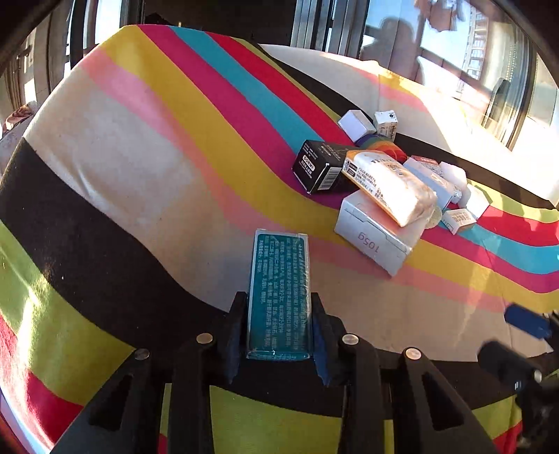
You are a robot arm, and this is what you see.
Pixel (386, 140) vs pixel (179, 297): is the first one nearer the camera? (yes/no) no
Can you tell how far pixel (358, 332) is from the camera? 121 mm
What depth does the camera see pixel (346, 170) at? 158 mm
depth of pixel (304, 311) 96 mm
